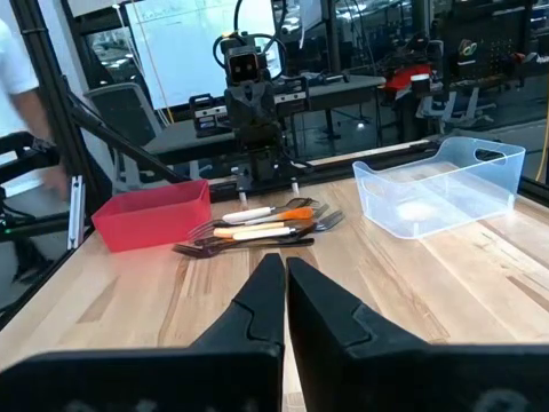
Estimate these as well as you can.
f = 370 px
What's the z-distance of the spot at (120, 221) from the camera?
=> About 58.5 centimeters
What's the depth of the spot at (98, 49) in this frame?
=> About 336.2 centimeters
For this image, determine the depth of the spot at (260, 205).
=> About 69.5 centimeters
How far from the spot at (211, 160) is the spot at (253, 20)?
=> About 219.3 centimeters
